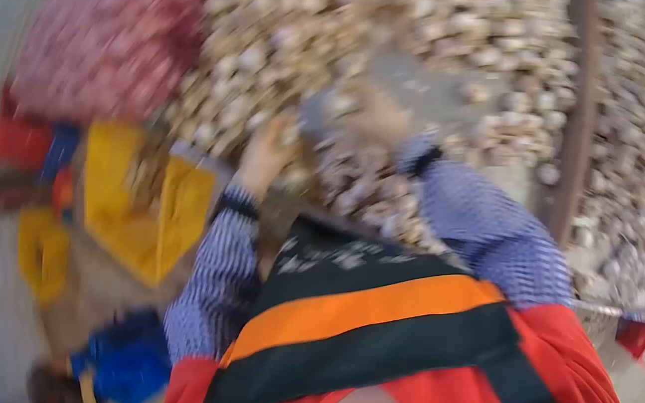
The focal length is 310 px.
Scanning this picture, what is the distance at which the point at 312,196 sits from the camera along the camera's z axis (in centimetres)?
61.9

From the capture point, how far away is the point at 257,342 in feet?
0.799

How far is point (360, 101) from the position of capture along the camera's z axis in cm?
47.8

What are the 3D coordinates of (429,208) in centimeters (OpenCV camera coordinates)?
(14.4, 1.0, 39.8)

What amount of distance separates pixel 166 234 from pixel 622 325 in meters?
2.681

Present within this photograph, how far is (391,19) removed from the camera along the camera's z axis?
497 millimetres

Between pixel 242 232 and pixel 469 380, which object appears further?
pixel 242 232

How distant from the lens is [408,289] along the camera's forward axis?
0.257m

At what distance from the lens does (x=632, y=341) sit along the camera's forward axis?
1.116 metres

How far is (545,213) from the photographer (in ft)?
1.788

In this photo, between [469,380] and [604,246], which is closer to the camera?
[469,380]

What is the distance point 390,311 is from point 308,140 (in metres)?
0.408

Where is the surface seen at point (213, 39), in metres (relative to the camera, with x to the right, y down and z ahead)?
(-0.222, -0.288, 0.496)

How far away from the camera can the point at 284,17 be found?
47.4cm

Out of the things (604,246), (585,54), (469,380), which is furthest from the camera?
(604,246)

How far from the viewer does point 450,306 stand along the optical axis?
22.9cm

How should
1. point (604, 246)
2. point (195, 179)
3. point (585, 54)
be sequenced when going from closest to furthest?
point (585, 54) → point (604, 246) → point (195, 179)

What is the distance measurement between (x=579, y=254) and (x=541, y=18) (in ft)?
1.838

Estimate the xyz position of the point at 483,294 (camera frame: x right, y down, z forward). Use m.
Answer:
(0.135, 0.086, 0.233)

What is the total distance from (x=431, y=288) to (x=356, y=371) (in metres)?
0.102

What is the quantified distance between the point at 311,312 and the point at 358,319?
0.132 feet

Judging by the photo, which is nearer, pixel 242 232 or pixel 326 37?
pixel 242 232

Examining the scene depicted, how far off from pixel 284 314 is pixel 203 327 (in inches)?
5.38
